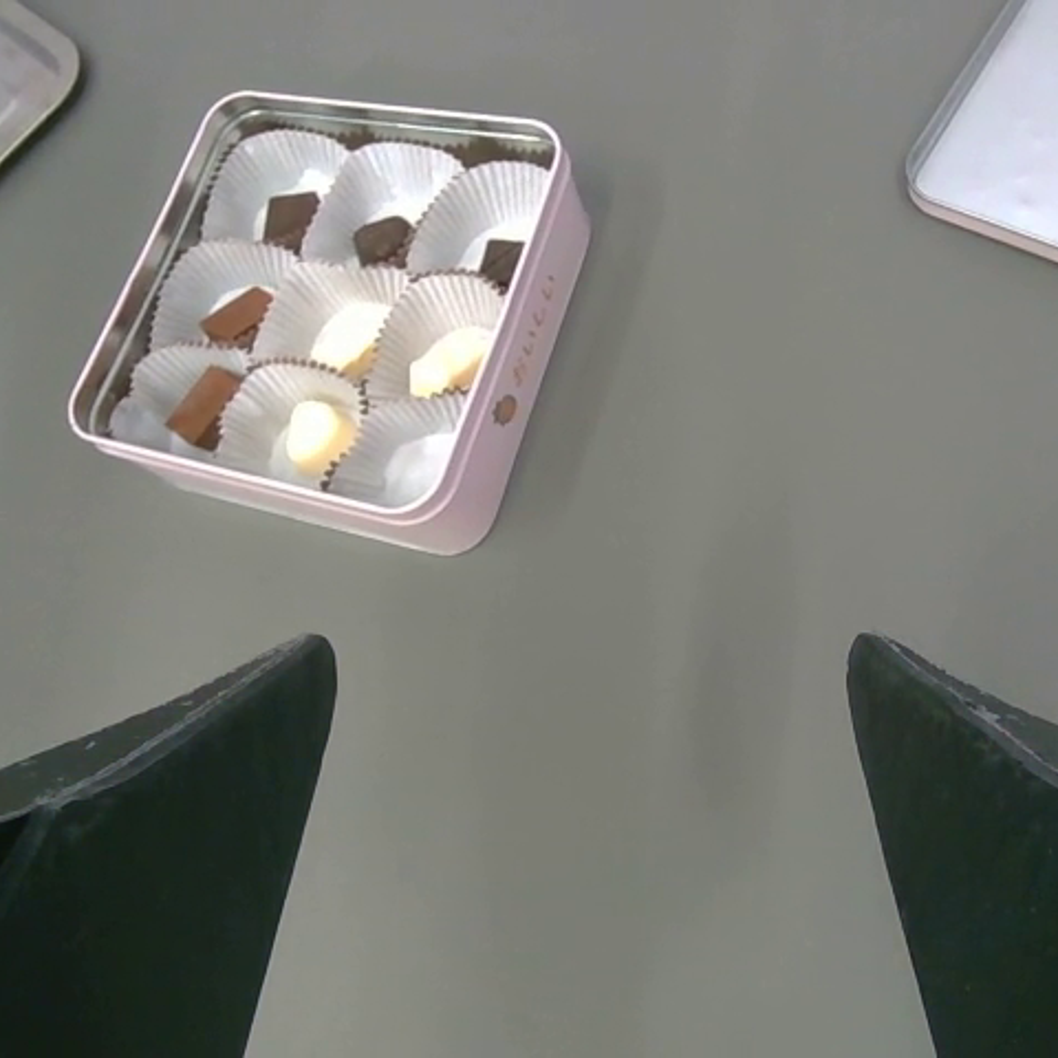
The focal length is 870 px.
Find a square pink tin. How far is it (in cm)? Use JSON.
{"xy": [457, 512], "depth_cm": 34.0}
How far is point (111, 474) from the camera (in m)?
0.418
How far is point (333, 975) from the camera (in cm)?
32.7
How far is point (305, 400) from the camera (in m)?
0.387
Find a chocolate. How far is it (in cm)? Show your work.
Pixel: (197, 417)
Edge pixels: (188, 440), (223, 369)
Size in the image = √((223 − 188)² + (440 − 369)²) = 79 px
Physical size ≈ 3.6 cm
Distance from the camera = focal length × physical size / size in the image = 870 × 3.6 / 79 = 39.6 cm
